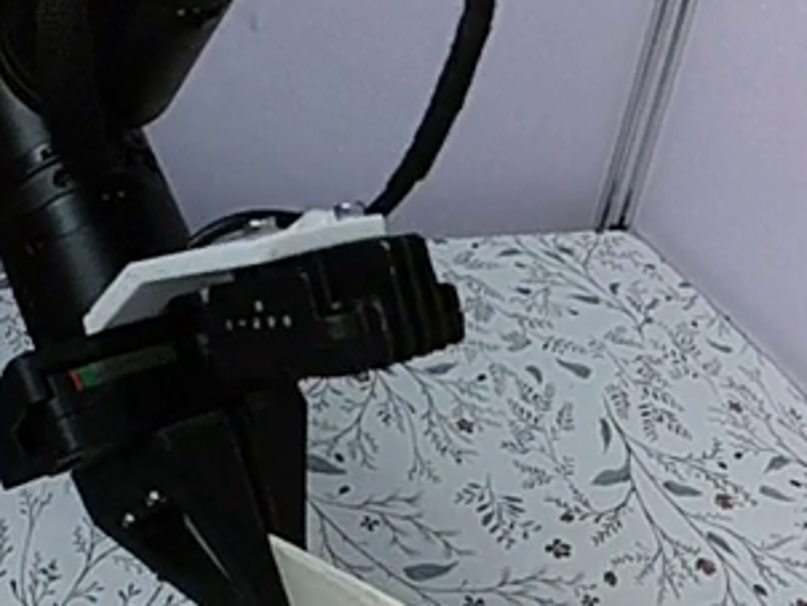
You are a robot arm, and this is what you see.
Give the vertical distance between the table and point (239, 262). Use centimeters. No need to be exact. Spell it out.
thirty-two centimetres
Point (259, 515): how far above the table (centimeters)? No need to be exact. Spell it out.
twenty-five centimetres
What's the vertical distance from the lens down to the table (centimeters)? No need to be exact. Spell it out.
forty-two centimetres
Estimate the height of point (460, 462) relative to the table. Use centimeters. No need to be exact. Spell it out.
zero centimetres
